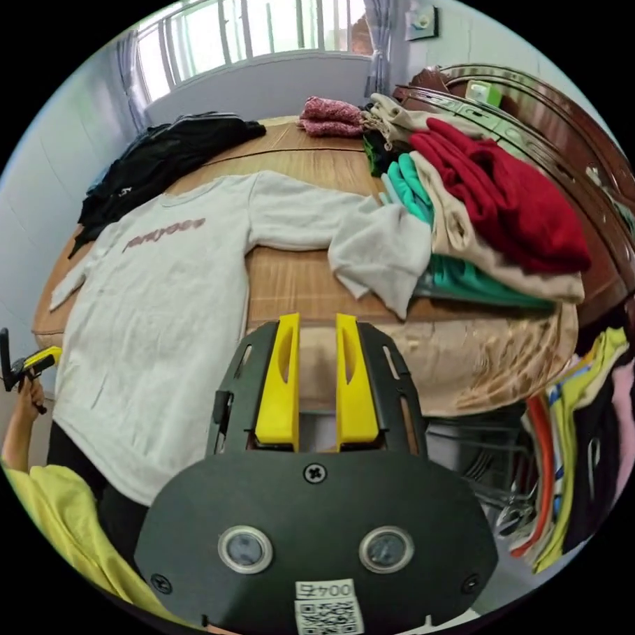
- the spot at pixel (414,371) depth value: 0.260 metres.
- viewer distance to the spot at pixel (360,274): 0.280 metres.
- farther from camera (the spot at pixel (323,307) vs the spot at pixel (475,438)): The spot at pixel (475,438).
- sensor-to-spot at pixel (149,353) distance: 0.264 metres.
- the spot at pixel (221,307) camera range: 0.280 metres.
